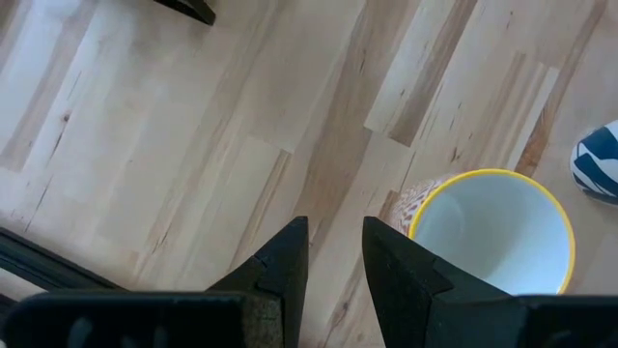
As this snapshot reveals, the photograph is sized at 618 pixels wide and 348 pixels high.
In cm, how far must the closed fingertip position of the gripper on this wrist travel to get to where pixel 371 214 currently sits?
16.4

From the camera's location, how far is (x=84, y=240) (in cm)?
27.8

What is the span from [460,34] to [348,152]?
0.461 feet

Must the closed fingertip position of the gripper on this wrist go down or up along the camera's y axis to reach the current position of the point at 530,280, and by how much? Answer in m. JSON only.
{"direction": "down", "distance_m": 0.041}

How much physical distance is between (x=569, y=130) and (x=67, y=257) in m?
0.45

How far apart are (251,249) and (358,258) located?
9.3 centimetres

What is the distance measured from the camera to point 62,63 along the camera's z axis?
11.09 inches

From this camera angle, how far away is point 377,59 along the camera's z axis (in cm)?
27.0

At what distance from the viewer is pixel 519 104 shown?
0.26m

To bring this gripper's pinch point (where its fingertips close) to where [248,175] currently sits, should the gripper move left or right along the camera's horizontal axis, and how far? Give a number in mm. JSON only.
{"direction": "left", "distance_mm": 64}

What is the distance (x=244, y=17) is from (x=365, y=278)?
251 millimetres

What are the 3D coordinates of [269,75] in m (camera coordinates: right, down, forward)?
(-0.036, -0.088, 0.274)

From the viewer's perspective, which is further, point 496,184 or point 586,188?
point 586,188

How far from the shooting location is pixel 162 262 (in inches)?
10.81

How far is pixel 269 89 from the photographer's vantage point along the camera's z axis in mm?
273

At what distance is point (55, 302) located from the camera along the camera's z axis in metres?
0.04

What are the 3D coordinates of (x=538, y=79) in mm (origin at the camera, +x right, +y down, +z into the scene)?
(194, -83, 264)

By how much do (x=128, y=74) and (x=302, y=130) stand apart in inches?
6.50

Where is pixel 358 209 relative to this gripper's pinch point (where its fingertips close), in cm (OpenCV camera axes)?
(3.1, 0.9, 15.8)

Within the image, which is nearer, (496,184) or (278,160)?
(496,184)

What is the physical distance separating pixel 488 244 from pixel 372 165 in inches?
4.64

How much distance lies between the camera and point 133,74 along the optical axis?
27.9 cm

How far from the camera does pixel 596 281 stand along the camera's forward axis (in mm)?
257

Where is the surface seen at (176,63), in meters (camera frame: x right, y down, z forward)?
(-0.120, -0.101, 0.277)
